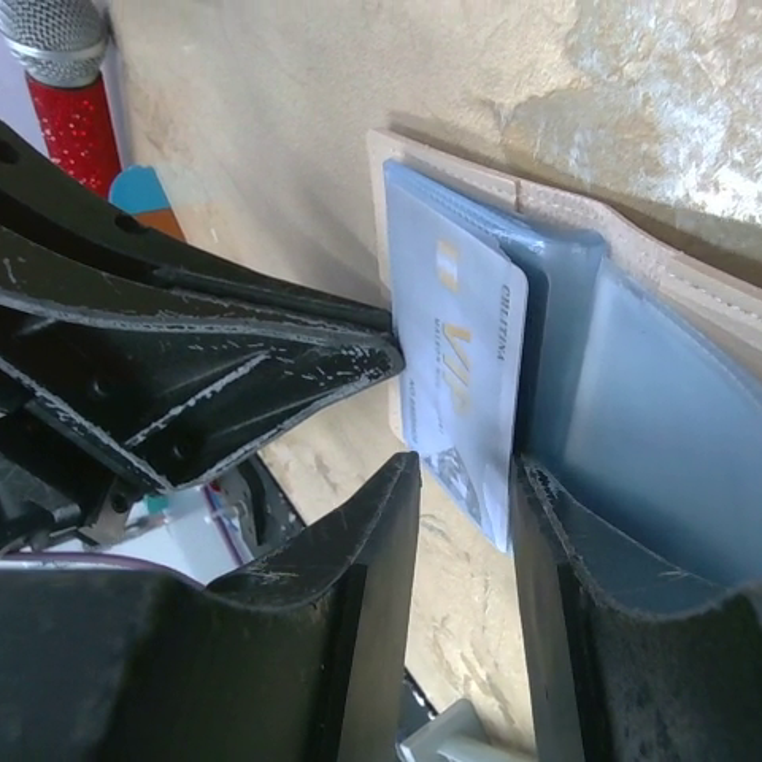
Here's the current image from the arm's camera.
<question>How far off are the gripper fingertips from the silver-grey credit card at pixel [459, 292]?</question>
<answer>About 42 mm</answer>
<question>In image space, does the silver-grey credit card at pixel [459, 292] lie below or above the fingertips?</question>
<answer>Above</answer>
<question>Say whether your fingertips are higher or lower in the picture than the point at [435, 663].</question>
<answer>Higher</answer>
